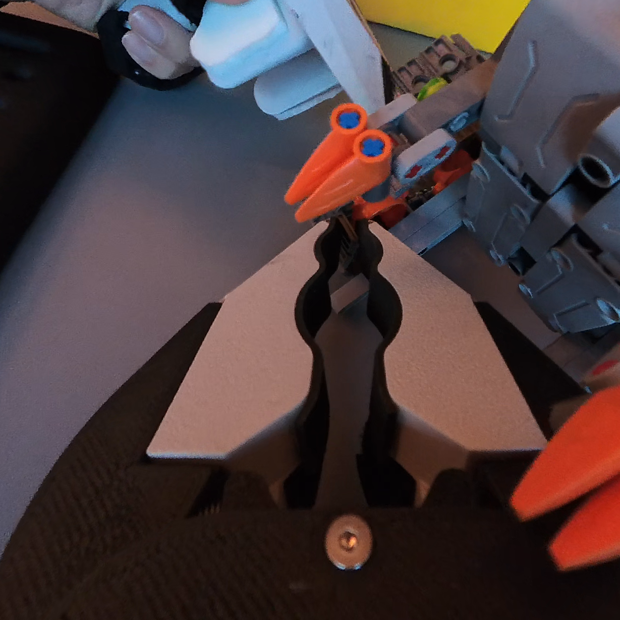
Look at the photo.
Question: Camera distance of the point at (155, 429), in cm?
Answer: Around 7.5 cm.

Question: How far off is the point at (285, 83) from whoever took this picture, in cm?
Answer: Around 17.2 cm.

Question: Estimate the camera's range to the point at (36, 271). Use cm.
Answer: Around 16.9 cm.

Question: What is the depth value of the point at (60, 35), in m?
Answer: Around 0.198 m.

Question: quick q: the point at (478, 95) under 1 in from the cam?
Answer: No.

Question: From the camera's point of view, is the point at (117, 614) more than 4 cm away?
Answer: Yes.

